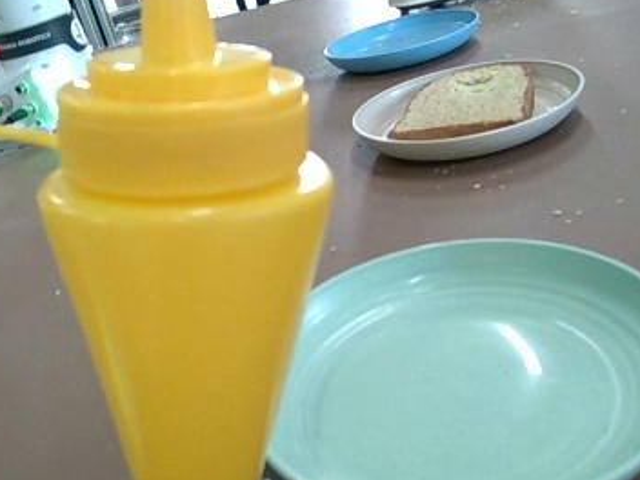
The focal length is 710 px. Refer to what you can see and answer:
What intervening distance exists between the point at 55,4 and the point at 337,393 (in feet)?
2.788

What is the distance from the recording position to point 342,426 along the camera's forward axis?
327 mm

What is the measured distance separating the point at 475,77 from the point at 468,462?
0.473m

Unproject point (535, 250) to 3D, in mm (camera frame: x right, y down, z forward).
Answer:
(115, 6, 388)

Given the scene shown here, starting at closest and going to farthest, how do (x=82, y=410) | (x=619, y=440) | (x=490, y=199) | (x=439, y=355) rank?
1. (x=619, y=440)
2. (x=439, y=355)
3. (x=82, y=410)
4. (x=490, y=199)

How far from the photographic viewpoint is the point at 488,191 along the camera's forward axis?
0.521m

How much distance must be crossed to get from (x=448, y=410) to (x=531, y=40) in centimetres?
63.5

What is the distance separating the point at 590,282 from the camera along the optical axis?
36.5cm

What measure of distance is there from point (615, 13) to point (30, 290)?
2.379ft

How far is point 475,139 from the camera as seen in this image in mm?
551

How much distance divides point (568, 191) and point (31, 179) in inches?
24.35

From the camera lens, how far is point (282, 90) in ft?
0.313

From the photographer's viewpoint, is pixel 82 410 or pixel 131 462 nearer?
pixel 131 462

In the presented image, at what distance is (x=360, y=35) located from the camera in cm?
98.6

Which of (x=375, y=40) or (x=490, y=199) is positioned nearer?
(x=490, y=199)

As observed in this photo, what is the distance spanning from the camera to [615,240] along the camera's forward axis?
0.426 m

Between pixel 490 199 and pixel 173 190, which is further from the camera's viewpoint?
pixel 490 199

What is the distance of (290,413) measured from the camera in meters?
0.336

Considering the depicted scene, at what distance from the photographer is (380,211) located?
1.744 ft

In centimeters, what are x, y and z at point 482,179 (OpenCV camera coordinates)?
(12.2, -4.6, 54.3)

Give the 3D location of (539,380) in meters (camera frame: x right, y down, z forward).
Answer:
(0.099, 0.064, 0.325)

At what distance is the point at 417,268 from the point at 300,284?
312 mm

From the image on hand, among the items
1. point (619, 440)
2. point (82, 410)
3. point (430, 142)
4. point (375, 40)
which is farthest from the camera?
point (375, 40)
